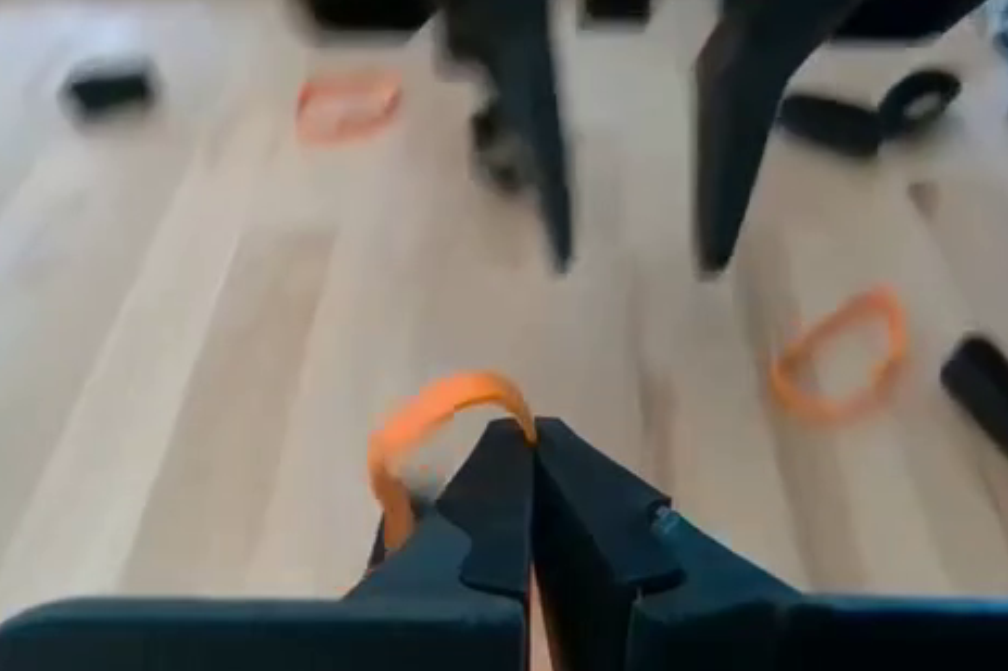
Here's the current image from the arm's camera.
Input: Within the frame, could more equal-width items be lined up side by side to the left of the orange strip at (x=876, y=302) than to its right?
Output: Yes
Input: With x increasing rightward, is the step dx from the orange strip to the image centre positive?
Output: No
